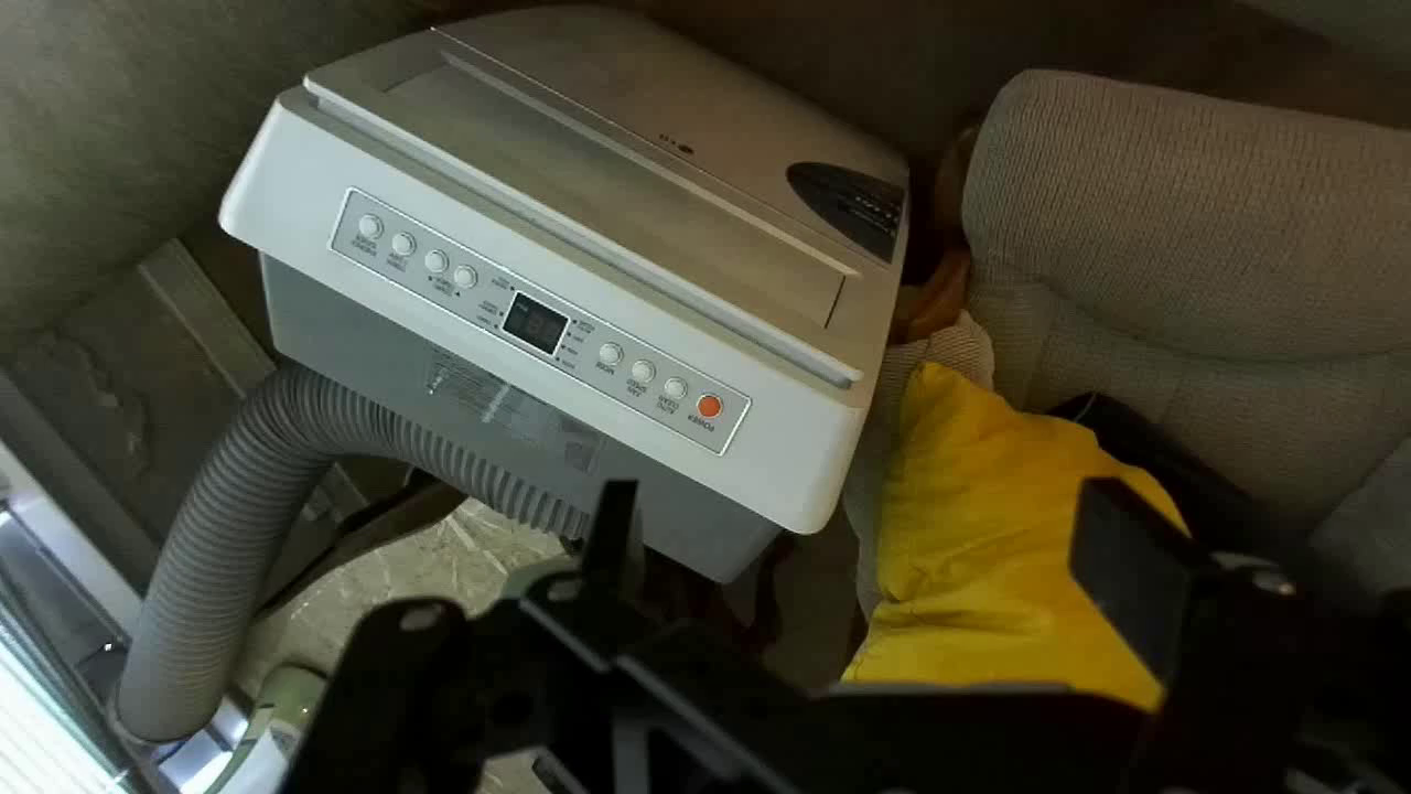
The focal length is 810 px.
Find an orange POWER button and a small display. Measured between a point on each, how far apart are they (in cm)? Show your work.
Orange POWER button: at (709, 406), depth ~ 56.5 cm
Small display: at (535, 322), depth ~ 56.5 cm
Gap in the image plane ~ 13.5 cm
Depth gap = 56.5 - 56.5 = 0.0 cm
Straight-line distance = sqrt(gap in the image plane**2 + depth gap**2) = sqrt(13.5**2 + 0.0**2) = 13.5 cm
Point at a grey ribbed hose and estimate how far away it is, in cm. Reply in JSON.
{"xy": [209, 596], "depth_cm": 106.1}
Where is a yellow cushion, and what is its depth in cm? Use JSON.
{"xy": [992, 529], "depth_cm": 64.7}
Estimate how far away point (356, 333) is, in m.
0.628
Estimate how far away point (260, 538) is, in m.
1.043
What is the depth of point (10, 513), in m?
1.252
